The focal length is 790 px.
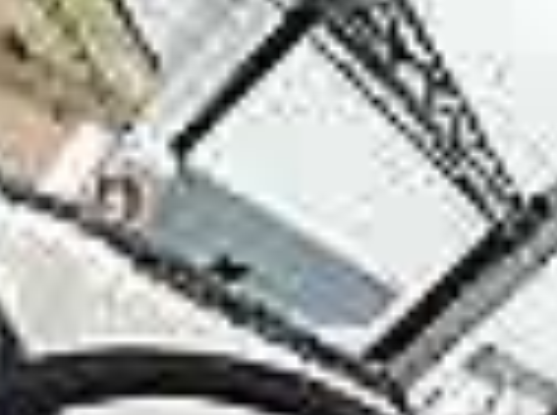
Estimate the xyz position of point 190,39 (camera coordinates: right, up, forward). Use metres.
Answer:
(-0.089, 0.172, 0.845)

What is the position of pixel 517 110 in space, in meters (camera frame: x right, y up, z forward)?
(0.430, 0.174, 1.422)

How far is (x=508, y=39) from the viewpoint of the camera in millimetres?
1237

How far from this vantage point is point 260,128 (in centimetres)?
102.3

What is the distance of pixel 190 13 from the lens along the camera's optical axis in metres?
0.818

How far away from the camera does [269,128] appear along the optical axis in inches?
40.81

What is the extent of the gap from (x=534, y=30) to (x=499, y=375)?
178.4 cm

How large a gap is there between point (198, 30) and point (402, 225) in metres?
0.704

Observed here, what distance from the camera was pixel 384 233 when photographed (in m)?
1.404

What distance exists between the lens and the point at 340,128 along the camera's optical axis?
112.4 cm

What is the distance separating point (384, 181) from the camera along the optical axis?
1.297 metres

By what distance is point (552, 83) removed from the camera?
4.700 feet
